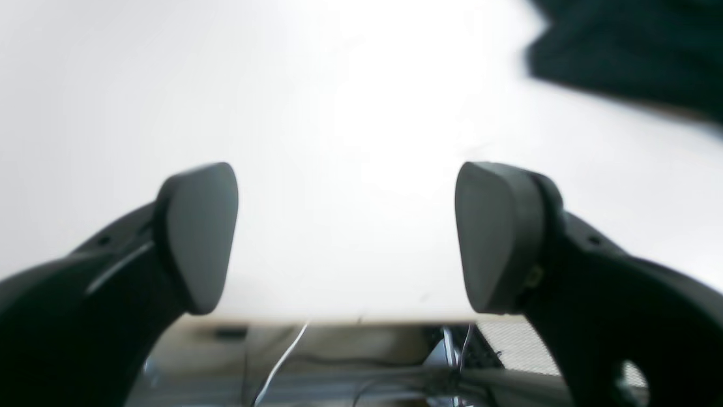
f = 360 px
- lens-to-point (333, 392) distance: 0.836 m.
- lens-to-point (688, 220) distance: 0.218 m.
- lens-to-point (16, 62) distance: 0.269 m.
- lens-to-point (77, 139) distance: 0.253 m.
